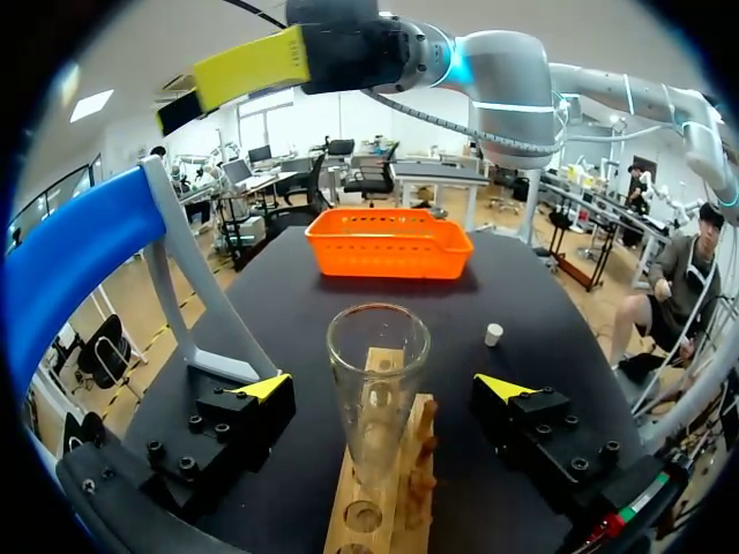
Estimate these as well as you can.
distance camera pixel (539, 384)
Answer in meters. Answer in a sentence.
From where the picture was taken, pixel (539, 384) is about 0.25 m away.
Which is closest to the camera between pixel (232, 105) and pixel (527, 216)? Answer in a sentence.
Between pixel (232, 105) and pixel (527, 216), the one closer to the camera is pixel (527, 216).
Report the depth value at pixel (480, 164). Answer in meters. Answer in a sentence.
The estimated depth of pixel (480, 164) from the camera is 4.13 m.
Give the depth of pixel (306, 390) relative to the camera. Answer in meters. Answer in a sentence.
From the viewpoint of this photo, pixel (306, 390) is 0.26 m away.
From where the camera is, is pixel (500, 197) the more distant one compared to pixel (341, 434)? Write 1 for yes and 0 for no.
1
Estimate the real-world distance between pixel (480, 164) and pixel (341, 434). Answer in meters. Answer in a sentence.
In the real scene, pixel (480, 164) and pixel (341, 434) are separated by 5.13 m, point to point.
